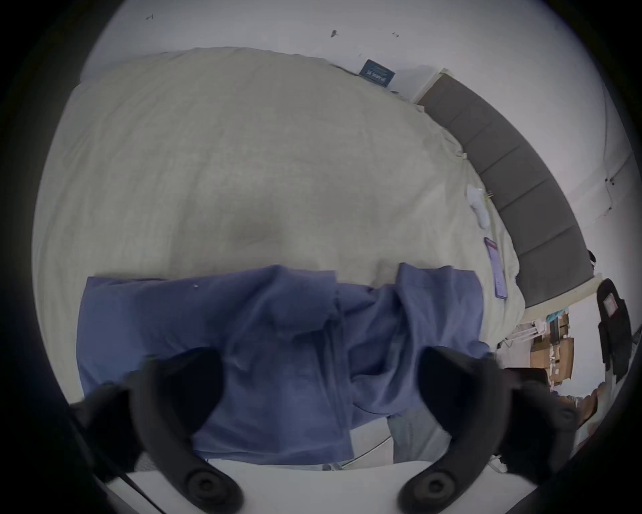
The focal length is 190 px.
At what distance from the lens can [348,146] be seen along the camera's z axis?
25.9 centimetres

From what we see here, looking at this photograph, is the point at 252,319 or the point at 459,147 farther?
the point at 459,147

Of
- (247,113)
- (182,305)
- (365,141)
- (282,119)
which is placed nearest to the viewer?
(182,305)

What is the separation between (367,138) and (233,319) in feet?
1.138

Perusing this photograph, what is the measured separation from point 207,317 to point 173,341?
0.112ft

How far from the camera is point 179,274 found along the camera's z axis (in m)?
0.121

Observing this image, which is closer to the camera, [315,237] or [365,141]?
[315,237]

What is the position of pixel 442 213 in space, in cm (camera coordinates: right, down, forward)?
(22.8, -8.3, 30.5)

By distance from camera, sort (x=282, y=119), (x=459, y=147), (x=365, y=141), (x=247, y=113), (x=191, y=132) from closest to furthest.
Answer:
(x=191, y=132) → (x=247, y=113) → (x=282, y=119) → (x=365, y=141) → (x=459, y=147)

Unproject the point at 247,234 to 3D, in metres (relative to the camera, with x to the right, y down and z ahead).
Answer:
(-0.065, -0.020, 0.156)

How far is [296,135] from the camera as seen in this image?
225mm

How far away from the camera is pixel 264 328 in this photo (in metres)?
0.124

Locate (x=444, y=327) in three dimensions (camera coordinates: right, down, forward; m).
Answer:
(0.122, 0.069, 0.155)

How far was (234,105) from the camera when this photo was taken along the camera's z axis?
0.206 m

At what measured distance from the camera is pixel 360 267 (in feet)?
0.624

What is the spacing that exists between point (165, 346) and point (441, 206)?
1.441 ft

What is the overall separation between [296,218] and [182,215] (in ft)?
0.355

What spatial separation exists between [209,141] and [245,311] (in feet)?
0.646

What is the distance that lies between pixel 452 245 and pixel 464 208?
176 millimetres

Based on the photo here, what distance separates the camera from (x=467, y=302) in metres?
0.174

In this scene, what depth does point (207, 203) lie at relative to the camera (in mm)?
149

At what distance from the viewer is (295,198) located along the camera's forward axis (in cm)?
18.8

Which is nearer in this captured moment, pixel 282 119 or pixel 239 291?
pixel 239 291
